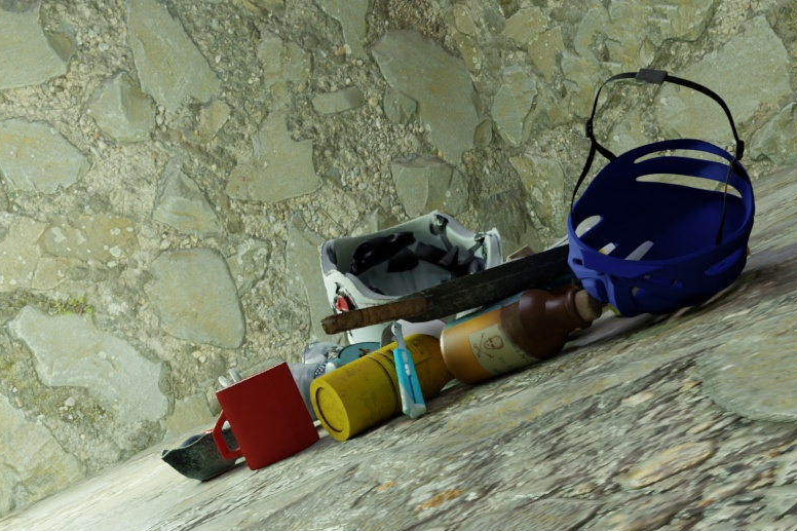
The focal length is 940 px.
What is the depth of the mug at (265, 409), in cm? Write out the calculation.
Opposite edges: (213, 440), (302, 400)
Actual span: about 11.1 cm
Span in the image = sqrt((302 - 213)^2 + (440 - 400)^2) = 98 px
Distance from the camera = focal length * actual span / span in the image = 940 * 11.1 / 98 = 106.5 cm
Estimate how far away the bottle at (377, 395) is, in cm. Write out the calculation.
Opposite edges: (316, 416), (441, 354)
Actual span: about 14.6 cm
Span in the image = sqrt((441 - 316)^2 + (416 - 354)^2) = 140 px
Distance from the camera = focal length * actual span / span in the image = 940 * 14.6 / 140 = 98.0 cm
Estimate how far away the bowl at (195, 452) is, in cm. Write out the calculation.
Opposite edges: (165, 462), (230, 429)
Actual span: about 9.3 cm
Span in the image = sqrt((230 - 165)^2 + (462 - 429)^2) = 73 px
Distance from the camera = focal length * actual span / span in the image = 940 * 9.3 / 73 = 119.8 cm
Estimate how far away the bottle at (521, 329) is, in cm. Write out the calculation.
Opposite edges: (445, 364), (597, 300)
Actual span: about 15.6 cm
Span in the image = sqrt((597 - 445)^2 + (364 - 300)^2) = 165 px
Distance from the camera = focal length * actual span / span in the image = 940 * 15.6 / 165 = 88.9 cm
